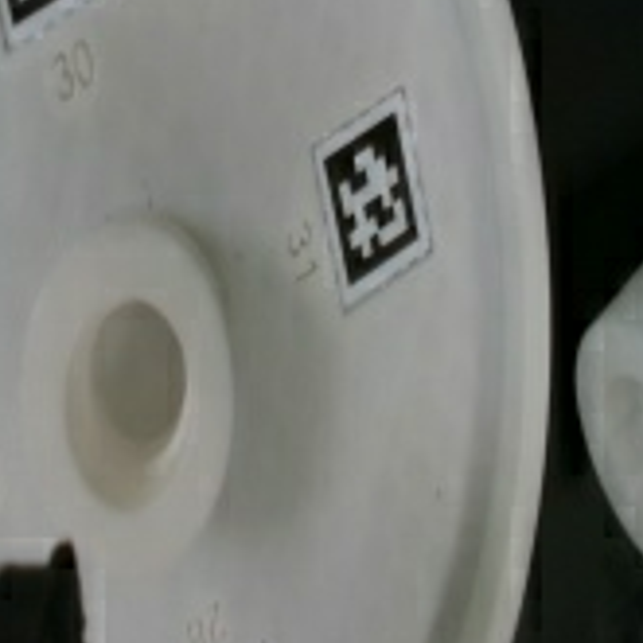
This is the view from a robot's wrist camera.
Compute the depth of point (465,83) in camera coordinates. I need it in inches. 6.3 in
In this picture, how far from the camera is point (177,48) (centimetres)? 15.0 cm
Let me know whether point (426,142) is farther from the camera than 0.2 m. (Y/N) N
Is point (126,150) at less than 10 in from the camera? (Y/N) Y
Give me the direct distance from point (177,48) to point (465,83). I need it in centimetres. 7.4 cm
